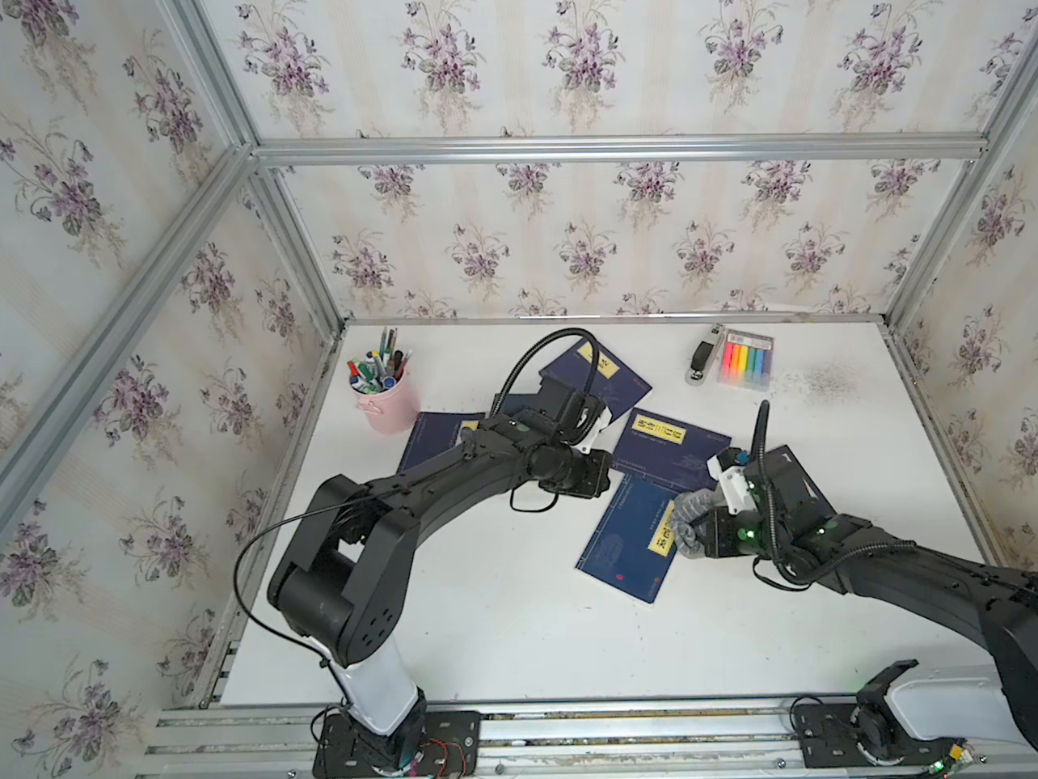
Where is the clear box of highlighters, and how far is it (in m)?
(746, 359), 1.159 m
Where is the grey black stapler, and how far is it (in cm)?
(702, 362), 109.9 cm
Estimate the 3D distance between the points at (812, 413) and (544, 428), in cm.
59.6
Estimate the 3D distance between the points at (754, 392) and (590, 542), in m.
0.434
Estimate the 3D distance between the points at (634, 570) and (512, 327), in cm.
58.8
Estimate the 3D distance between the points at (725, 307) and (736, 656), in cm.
71.8
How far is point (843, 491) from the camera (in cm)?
97.9
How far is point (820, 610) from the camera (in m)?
0.850
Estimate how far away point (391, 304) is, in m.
1.243
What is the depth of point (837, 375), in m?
1.152
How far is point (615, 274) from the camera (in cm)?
120.6
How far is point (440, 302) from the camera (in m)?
1.245
